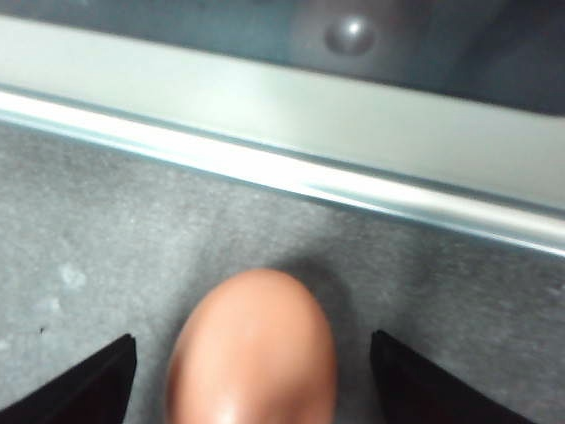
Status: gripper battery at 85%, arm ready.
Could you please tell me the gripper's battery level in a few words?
It's at 85%.
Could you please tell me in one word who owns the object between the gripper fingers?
Unknown
Say how far the tool tip is from the egg located at (x=251, y=375).
0.019 m
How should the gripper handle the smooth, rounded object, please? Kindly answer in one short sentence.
Close the fingers slowly and grip it gently, as it may be fragile.
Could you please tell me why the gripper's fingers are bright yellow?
They're actually black.
